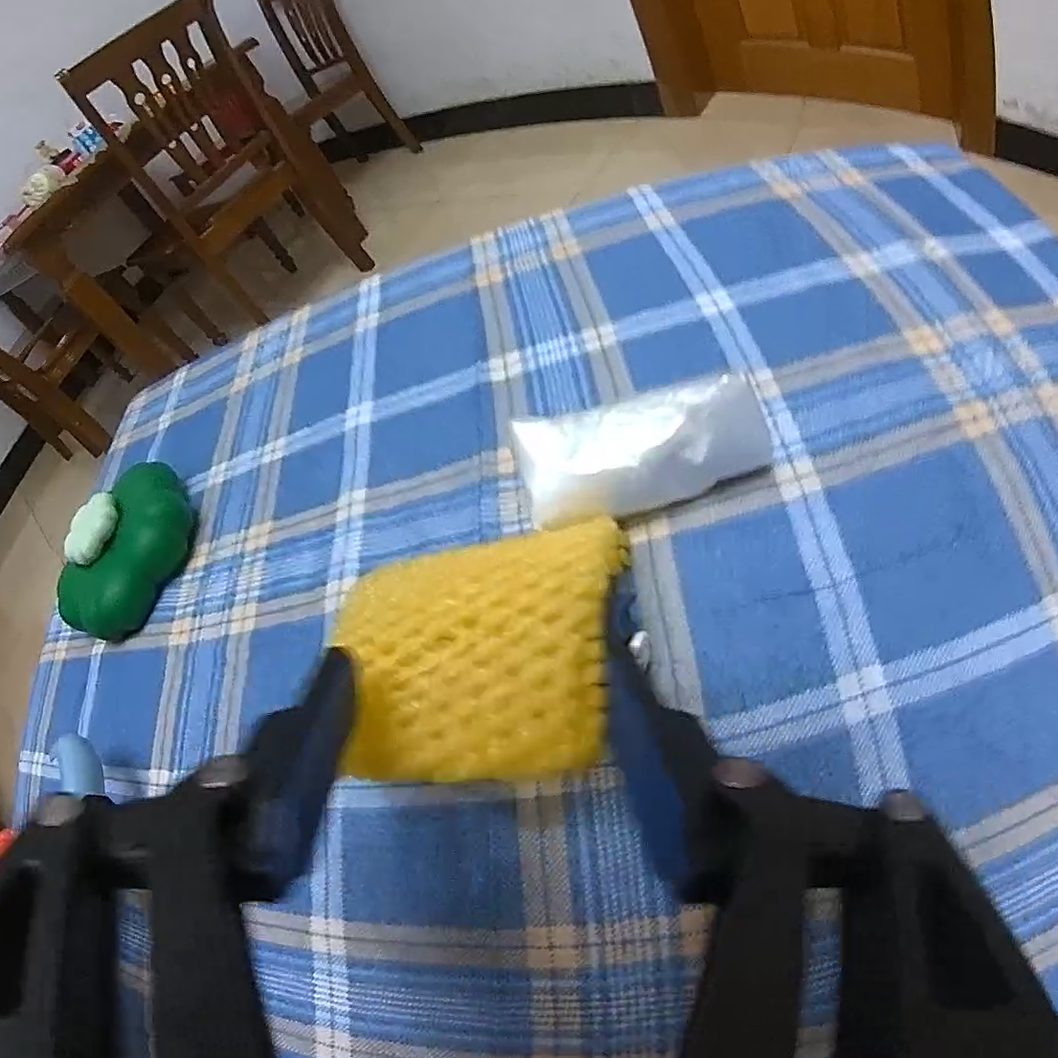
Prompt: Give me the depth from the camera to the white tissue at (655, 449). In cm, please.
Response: 14.8 cm

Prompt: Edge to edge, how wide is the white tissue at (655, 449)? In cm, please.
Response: 3.1 cm

